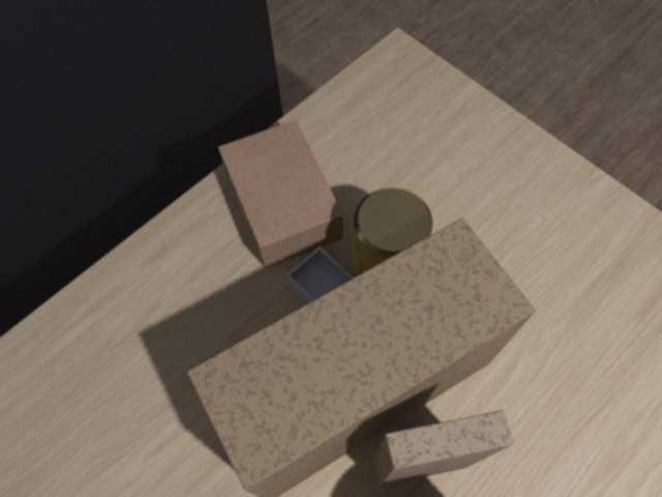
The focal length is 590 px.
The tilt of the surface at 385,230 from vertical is 90°.
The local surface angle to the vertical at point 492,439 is 90°.
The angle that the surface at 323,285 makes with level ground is 0°.
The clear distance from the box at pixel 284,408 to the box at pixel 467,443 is 1.8 cm.
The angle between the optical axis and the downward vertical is 26°.
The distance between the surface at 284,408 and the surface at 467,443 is 12.8 cm.
